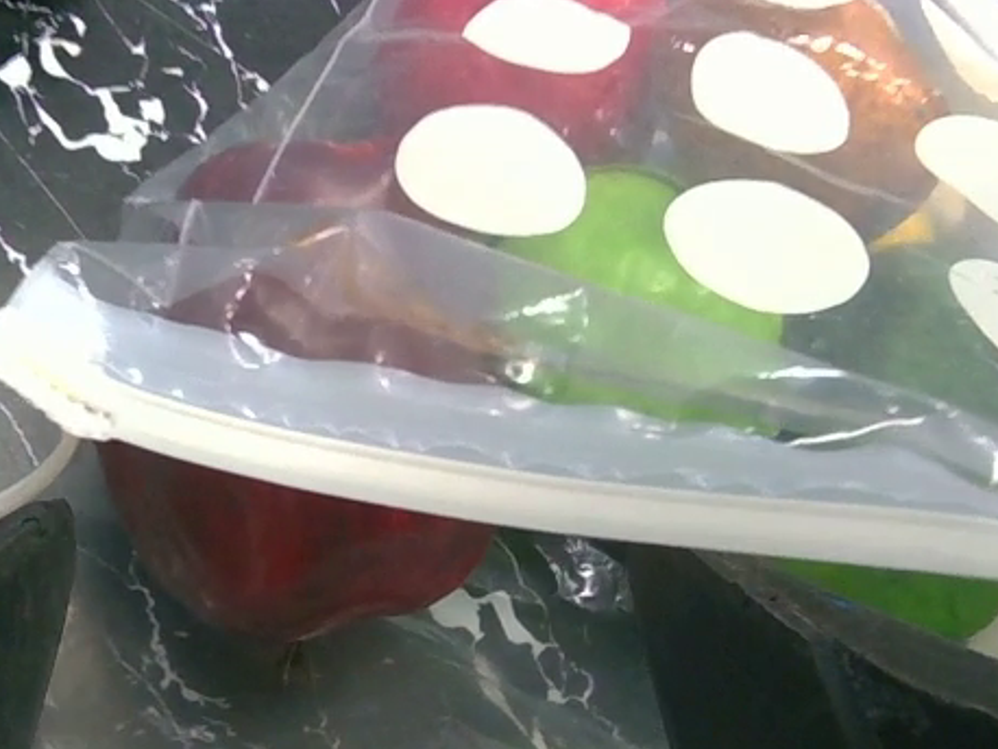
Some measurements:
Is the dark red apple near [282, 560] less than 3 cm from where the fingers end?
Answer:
yes
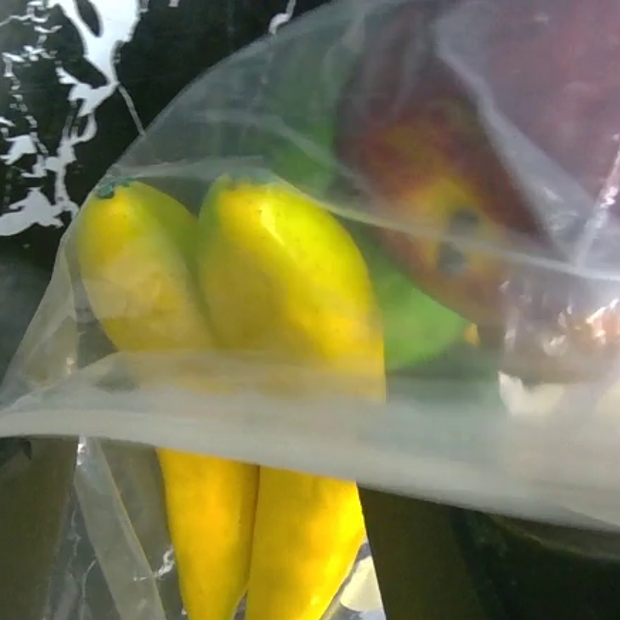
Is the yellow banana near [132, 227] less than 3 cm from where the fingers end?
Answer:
no
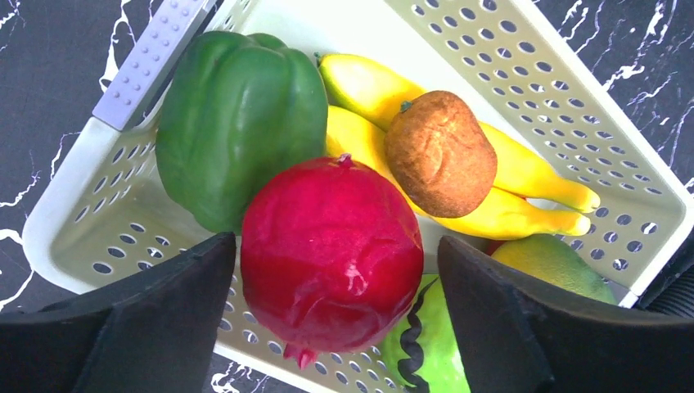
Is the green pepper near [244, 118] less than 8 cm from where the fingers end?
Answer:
yes
